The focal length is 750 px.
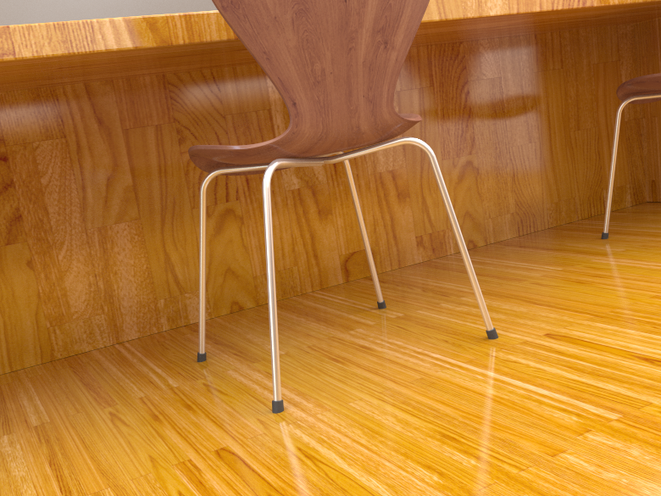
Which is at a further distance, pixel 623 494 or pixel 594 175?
pixel 594 175

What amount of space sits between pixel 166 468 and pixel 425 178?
1.22 meters

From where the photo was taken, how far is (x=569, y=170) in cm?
223

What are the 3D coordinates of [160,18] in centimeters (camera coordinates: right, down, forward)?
(-27, -36, 119)

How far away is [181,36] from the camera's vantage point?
1212 millimetres

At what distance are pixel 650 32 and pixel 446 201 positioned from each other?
140 cm

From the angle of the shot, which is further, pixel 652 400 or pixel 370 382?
pixel 370 382

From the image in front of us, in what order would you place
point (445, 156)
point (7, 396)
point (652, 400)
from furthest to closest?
point (445, 156) → point (7, 396) → point (652, 400)

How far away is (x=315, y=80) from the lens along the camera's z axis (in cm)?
112

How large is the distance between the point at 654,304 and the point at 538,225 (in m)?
0.88

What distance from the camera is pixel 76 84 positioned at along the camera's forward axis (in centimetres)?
157

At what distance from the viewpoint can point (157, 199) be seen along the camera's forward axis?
5.47 feet

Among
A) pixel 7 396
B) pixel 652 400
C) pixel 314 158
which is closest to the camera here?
pixel 652 400

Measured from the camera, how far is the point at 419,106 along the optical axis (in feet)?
6.46

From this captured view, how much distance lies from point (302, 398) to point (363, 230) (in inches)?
19.4

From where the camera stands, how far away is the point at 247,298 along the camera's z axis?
1.78 meters

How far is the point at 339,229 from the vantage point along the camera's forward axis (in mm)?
1885

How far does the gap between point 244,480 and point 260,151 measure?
48 cm

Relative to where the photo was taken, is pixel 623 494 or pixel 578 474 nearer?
pixel 623 494

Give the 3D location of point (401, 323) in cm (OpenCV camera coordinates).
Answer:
(14, 15, 146)

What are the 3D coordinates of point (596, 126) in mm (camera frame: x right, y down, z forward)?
(804, -367, 2272)

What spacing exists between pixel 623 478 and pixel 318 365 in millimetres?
614

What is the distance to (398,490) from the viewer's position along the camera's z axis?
81 centimetres
